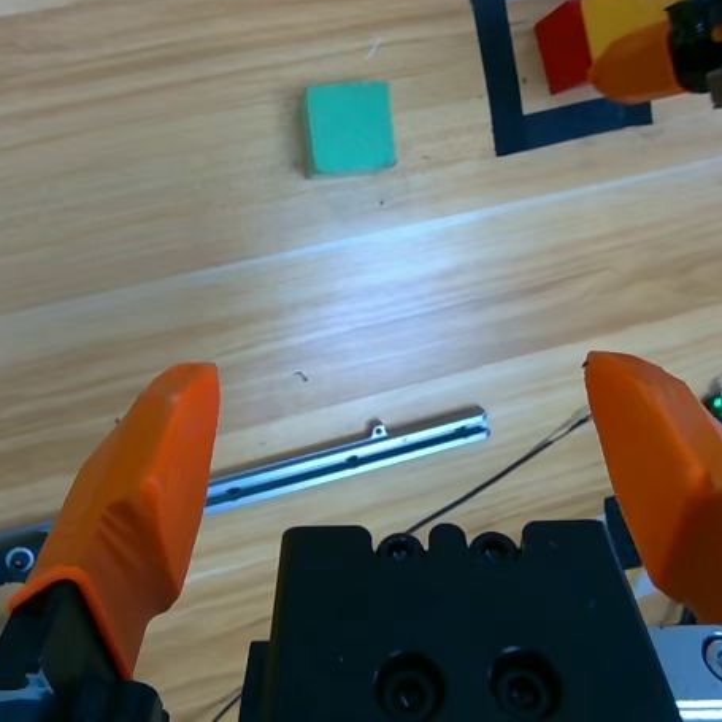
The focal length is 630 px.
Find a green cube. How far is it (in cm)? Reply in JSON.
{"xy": [346, 127], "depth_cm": 29.8}
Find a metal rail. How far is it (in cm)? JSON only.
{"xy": [346, 454], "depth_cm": 36.0}
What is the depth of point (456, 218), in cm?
35.8
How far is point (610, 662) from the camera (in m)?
0.061
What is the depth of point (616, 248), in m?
0.380
